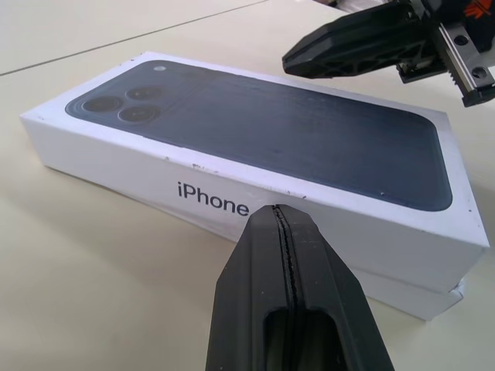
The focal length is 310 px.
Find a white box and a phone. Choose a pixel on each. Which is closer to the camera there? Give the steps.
White box: pixel (425, 250), depth ~ 9.5 cm
Phone: pixel (368, 150), depth ~ 12.3 cm
Compare the depths: 9.5 < 12.3
Closer to the camera: white box
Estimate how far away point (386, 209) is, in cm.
9.6
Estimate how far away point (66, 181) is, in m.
0.15
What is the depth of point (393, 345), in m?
0.12
